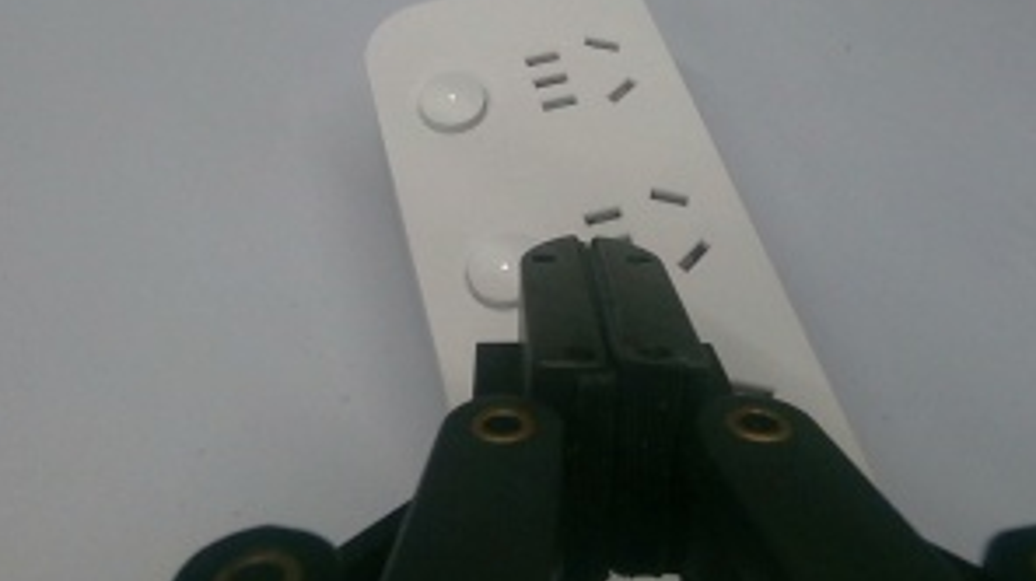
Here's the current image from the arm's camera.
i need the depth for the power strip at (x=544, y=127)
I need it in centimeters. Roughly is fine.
16 cm

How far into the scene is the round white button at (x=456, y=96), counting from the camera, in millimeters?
164 mm

